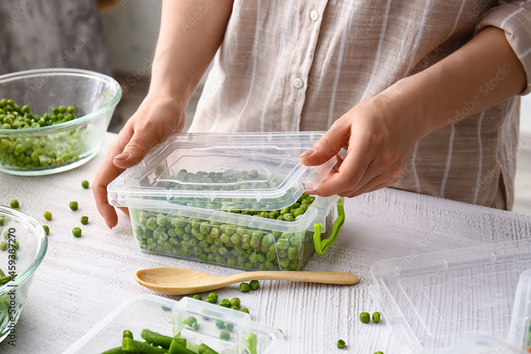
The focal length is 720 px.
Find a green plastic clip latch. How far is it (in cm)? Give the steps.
Position in the image: (334, 233)
Opposite edges: (316, 251), (342, 198)
Apparent size = sqrt((342 - 316)**2 + (251 - 198)**2) = 59 px
True size ~ 5.7 cm
Depth = focal length * true size / apparent size = 720 * 5.7 / 59 = 69.6 cm
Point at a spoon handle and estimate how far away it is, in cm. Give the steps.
Position in the image: (297, 277)
Opposite edges: (224, 277), (359, 279)
Apparent size = sqrt((359 - 224)**2 + (279 - 277)**2) = 135 px
True size ~ 12.4 cm
Depth = focal length * true size / apparent size = 720 * 12.4 / 135 = 66.1 cm
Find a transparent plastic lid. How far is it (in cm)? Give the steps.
Position in the image: (222, 171)
Opposite edges: (107, 187), (335, 162)
Apparent size = sqrt((335 - 107)**2 + (187 - 162)**2) = 229 px
True size ~ 21.9 cm
Depth = focal length * true size / apparent size = 720 * 21.9 / 229 = 68.9 cm
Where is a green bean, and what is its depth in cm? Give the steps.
Position in the image: (156, 338)
Opposite edges: (140, 333), (170, 343)
Apparent size = sqrt((170 - 140)**2 + (343 - 333)**2) = 32 px
True size ~ 2.5 cm
Depth = focal length * true size / apparent size = 720 * 2.5 / 32 = 56.2 cm
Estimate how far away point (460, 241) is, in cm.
71.8
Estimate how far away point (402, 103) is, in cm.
67.3
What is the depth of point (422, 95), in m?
0.682
